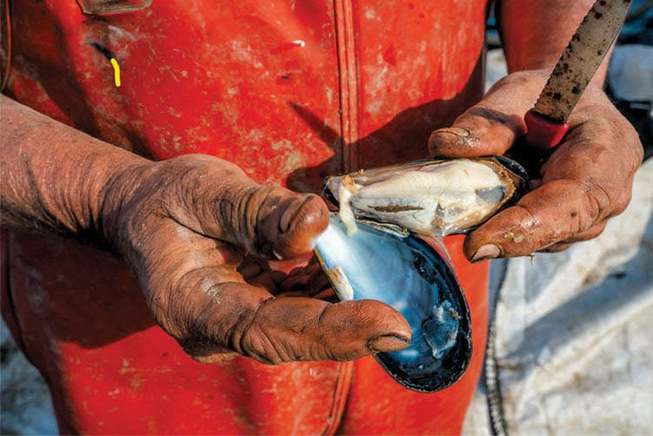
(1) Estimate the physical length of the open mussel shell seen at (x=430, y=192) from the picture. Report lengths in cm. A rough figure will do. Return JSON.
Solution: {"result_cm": 9}
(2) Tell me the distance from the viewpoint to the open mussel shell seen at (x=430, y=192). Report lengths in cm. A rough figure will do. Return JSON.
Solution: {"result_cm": 43}
